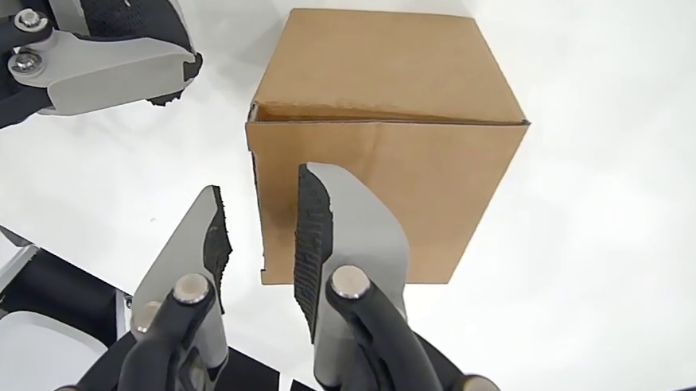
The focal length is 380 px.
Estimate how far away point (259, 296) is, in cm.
34.8
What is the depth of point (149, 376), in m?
0.062
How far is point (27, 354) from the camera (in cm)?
39.3
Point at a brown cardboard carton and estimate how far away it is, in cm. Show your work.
Position in the image: (406, 101)
Opposite edges: (249, 146), (518, 145)
Size in pixels = √((518 − 249)² + (146 − 145)²) = 269 px
Actual size ≈ 7.9 cm
Distance from the camera = focal length × actual size ÷ size in pixels = 380 × 7.9 ÷ 269 = 11.2 cm
